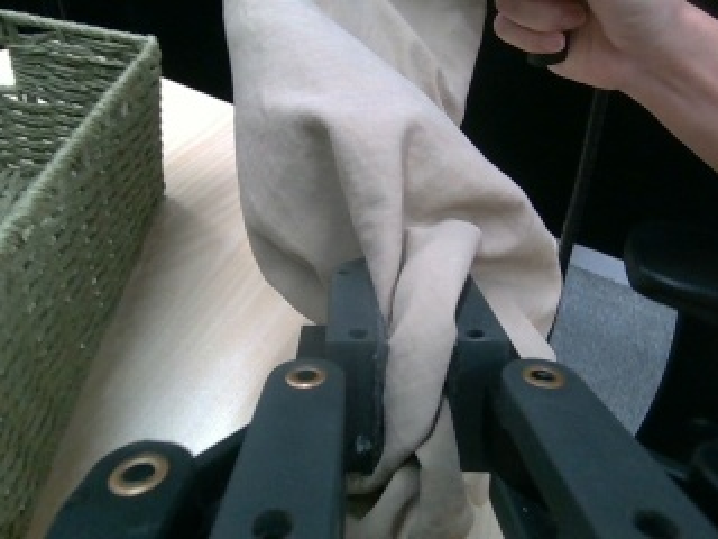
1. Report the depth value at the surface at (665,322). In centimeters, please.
148.0
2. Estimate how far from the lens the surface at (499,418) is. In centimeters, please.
7.3
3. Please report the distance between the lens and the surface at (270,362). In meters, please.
0.287
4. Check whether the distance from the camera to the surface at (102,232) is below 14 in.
Yes
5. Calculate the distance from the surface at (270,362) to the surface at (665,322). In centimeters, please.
154.6
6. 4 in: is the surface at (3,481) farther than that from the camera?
Yes
